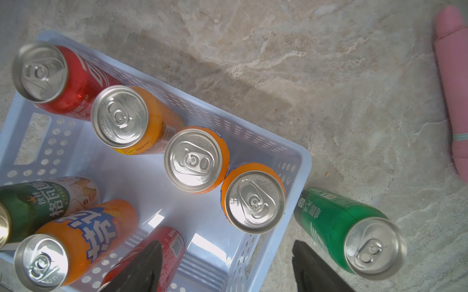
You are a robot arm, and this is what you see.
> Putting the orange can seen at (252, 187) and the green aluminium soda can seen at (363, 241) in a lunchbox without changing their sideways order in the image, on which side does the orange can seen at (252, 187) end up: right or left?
left
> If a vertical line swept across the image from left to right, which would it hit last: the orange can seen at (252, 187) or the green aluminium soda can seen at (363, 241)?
the green aluminium soda can
